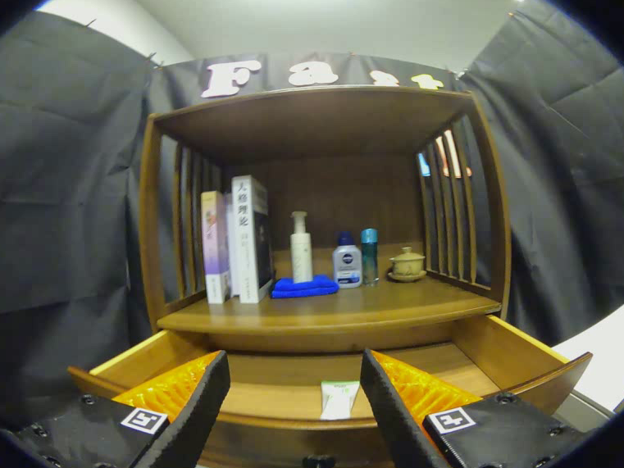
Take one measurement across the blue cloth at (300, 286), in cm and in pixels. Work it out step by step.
Physical size ≈ 12.4 cm
Opposite edges: (273, 289), (335, 283)
Size in pixels = sqrt((335 - 273)^2 + (289 - 283)^2) = 62 px
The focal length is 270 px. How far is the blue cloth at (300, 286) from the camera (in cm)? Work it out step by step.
Depth = focal length * physical size / size in pixels = 270 * 12.4 / 62 = 54.0 cm
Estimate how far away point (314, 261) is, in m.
0.690
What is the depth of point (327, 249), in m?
0.689
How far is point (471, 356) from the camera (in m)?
0.339
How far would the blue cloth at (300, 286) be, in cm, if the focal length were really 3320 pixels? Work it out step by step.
Depth = focal length * physical size / size in pixels = 3320 * 12.4 / 62 = 664.0 cm
